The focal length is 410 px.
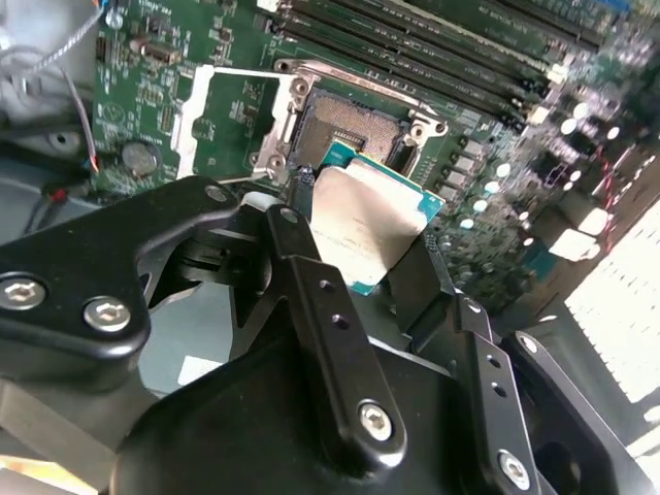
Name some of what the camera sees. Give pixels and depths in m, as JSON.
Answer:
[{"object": "cpu cover", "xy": [186, 124], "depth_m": 0.181}]

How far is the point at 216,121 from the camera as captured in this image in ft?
0.770

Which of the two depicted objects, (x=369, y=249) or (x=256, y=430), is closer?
(x=256, y=430)

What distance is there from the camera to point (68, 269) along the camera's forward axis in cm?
6.6

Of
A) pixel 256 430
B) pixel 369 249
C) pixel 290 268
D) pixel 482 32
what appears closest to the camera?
pixel 256 430

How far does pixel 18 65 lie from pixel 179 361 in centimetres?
19.6

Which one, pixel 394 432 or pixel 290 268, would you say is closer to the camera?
pixel 394 432

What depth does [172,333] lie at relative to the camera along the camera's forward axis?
0.207 meters

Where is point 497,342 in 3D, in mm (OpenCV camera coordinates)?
(50, 29, 121)

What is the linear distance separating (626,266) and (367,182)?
177 mm

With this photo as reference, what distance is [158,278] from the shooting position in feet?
0.309

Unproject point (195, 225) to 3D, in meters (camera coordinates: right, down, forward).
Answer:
(-0.031, -0.004, 0.094)

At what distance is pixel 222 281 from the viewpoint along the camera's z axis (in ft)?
0.360

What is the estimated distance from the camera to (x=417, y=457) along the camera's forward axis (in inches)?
2.75

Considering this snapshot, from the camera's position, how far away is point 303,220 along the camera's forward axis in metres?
0.115

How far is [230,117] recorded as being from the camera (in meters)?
0.234

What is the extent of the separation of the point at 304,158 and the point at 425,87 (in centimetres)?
7.8

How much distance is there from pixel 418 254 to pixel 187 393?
10.7cm
